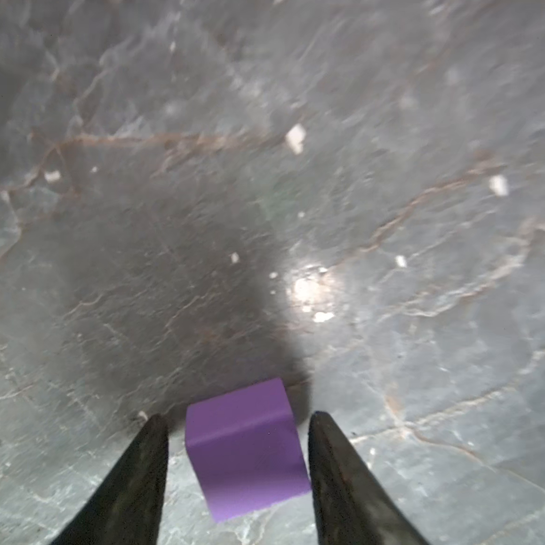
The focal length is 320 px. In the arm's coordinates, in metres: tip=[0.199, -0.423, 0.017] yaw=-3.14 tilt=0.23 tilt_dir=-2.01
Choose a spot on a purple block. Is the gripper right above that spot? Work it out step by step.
Purple block: at (244, 450)
Spot straight below the gripper: (236, 438)
Offset right in the picture ≈ 0.002 m
Offset up in the picture ≈ 0.003 m
Picture right, in the arm's axes = (cos(yaw), sin(yaw)) = (cos(-3.14), sin(-3.14)) = (-1.000, -0.002)
Picture up, in the arm's axes = (-sin(yaw), cos(yaw)) = (0.002, -1.000)
Move = offset right × picture right + offset up × picture up = 0.002 × (-1.000, -0.002) + 0.003 × (0.002, -1.000) = (-0.002, -0.003) m
Target = tip + move = (0.199, -0.423) + (-0.002, -0.003) = (0.197, -0.426) m
Distance to move = √((-0.002)² + (-0.003)²) = 0.004 m
Lined up (within 0.02 m)? 0.004 < 0.02, so yes
